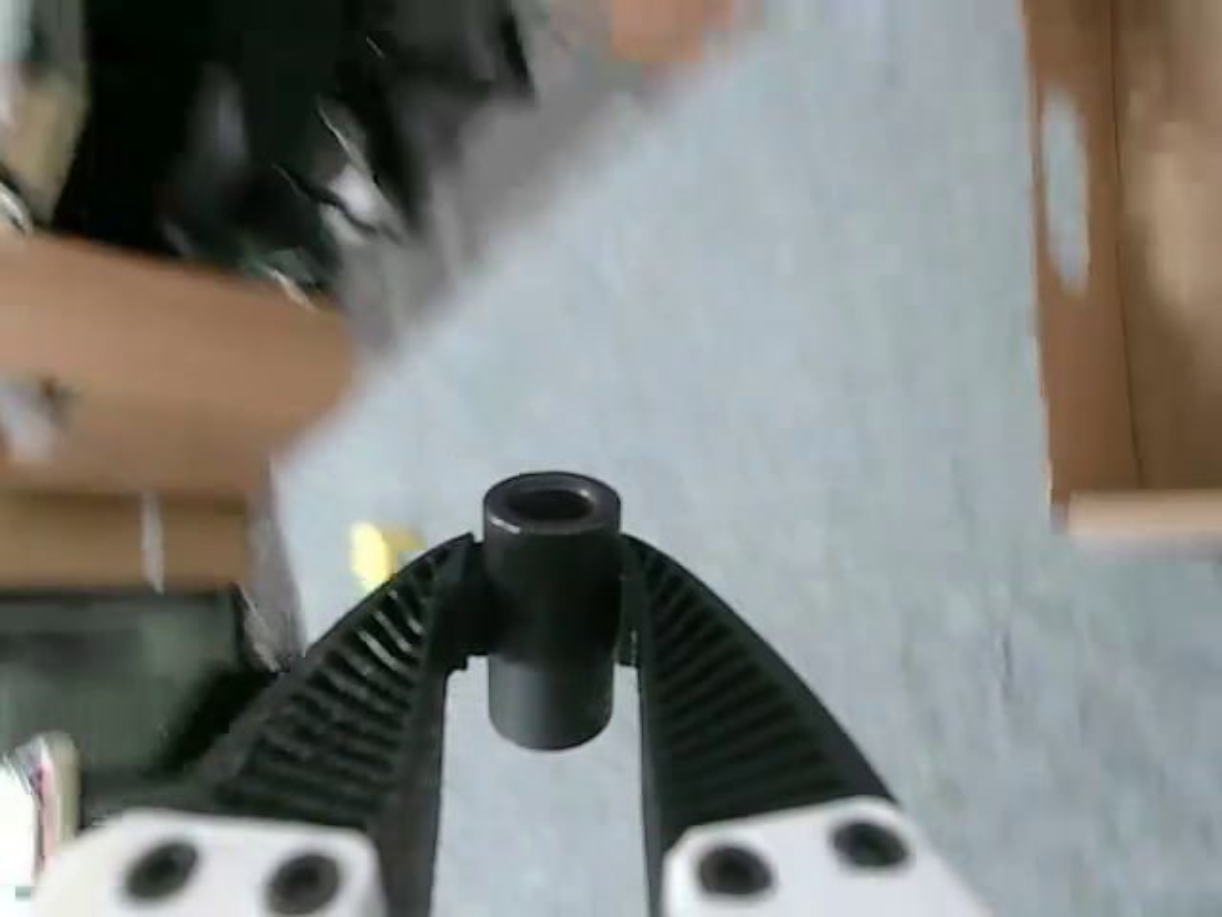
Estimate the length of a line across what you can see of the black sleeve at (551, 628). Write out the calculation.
Physical span ~ 4.3 cm
Opposite edges: (551, 472), (551, 749)
Span in pixels = 749 - 472 = 277 px
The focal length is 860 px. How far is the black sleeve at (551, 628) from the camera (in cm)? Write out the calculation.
Distance from the camera = focal length * physical span / span in pixels = 860 * 4.3 / 277 = 13.4 cm
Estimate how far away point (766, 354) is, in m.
0.344
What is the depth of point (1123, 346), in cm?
24.8
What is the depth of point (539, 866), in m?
0.449
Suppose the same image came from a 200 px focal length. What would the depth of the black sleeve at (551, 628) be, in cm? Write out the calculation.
Distance from the camera = focal length * physical span / span in pixels = 200 * 4.3 / 277 = 3.1 cm
